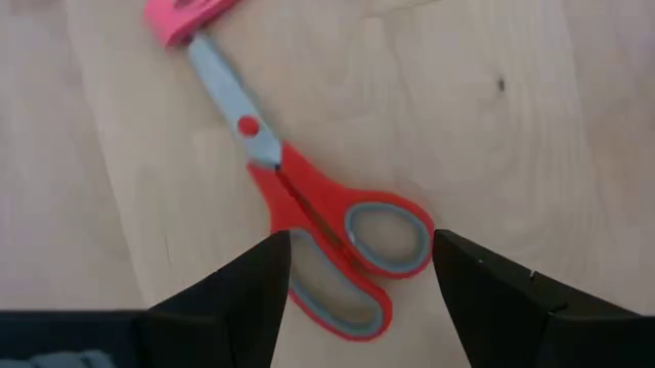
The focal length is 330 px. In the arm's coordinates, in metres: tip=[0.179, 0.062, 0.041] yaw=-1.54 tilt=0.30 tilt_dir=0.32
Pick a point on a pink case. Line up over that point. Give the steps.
Pink case: at (176, 16)
Where the gripper would land: (359, 217)
Gap right in the picture ≈ -0.083 m
Gap up in the picture ≈ 0.091 m
Picture right, in the arm's axes = (cos(yaw), sin(yaw)) = (cos(-1.54), sin(-1.54)) = (0.031, -1.000)
Picture up, in the arm's axes = (-sin(yaw), cos(yaw)) = (1.000, 0.031)
Move = gap right · picture right + gap up · picture up = -0.083 · (0.031, -1.000) + 0.091 · (1.000, 0.031) = (0.088, 0.086) m
Goal = tip + move = (0.179, 0.062) + (0.088, 0.086) = (0.267, 0.148) m
Distance to move = √(0.088² + 0.086²) = 0.123 m
Already lined up (within 0.02 m)? 0.123 ≥ 0.02, so no
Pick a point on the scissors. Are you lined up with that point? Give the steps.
Scissors: at (314, 205)
Where the gripper would land: (359, 217)
Gap right in the picture ≈ -0.020 m
Gap up in the picture ≈ 0.006 m
Picture right, in the arm's axes = (cos(yaw), sin(yaw)) = (cos(-1.54), sin(-1.54)) = (0.031, -1.000)
Picture up, in the arm's axes = (-sin(yaw), cos(yaw)) = (1.000, 0.031)
Move = gap right · picture right + gap up · picture up = -0.020 · (0.031, -1.000) + 0.006 · (1.000, 0.031) = (0.005, 0.020) m
Goal = tip + move = (0.179, 0.062) + (0.005, 0.020) = (0.184, 0.082) m
Distance to move = √(0.005² + 0.020²) = 0.021 m
Lined up (within 0.02 m)? 0.021 ≥ 0.02, so no
